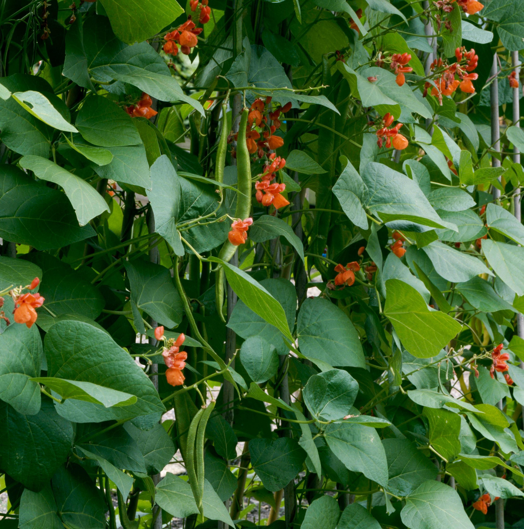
What's the range from the camera to the large green leaf @ [118, 61]?
1. 19.1 inches
2. 33.8 inches
Answer: 2. 33.8 inches
Need depth of the long green bean pod @ [240, 203] from the camera.
1. 111.7 inches
2. 76.7 inches
3. 36.2 inches
4. 52.7 inches
Answer: 3. 36.2 inches
Give an estimate of the distance between the cluster of orange flowers @ [173, 356] and the large green leaf @ [118, 61].
1. 12.3 inches
2. 59.2 inches
3. 5.6 inches
4. 27.0 inches
Answer: 1. 12.3 inches
How far is the orange bean flower @ [27, 308] from where the picture was taken?
1. 15.7 inches
2. 27.4 inches
Answer: 2. 27.4 inches
